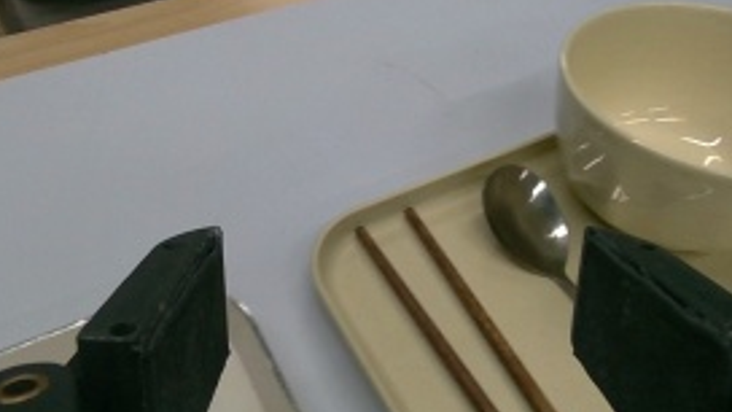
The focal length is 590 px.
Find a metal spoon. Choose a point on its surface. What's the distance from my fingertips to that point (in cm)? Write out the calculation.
Where the fingertips would meet: pixel (390, 273), depth: about 11.4 cm
Metal spoon: pixel (523, 214), depth: about 24.1 cm
Ahead = object depth - fingertip depth = 24.1 - 11.4 = 12.7 cm
Right of the fingertips: about 6.6 cm
Down from the fingertips: about -1.6 cm
Distance = sqrt(ahead^2 + right^2 + down^2) = sqrt(12.7^2 + 6.6^2 + (-1.6)^2) = 14.4 cm
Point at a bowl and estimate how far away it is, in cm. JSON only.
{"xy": [730, 122], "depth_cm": 27.6}
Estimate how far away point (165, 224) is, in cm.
26.8
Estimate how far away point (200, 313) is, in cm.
8.5
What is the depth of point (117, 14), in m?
0.438
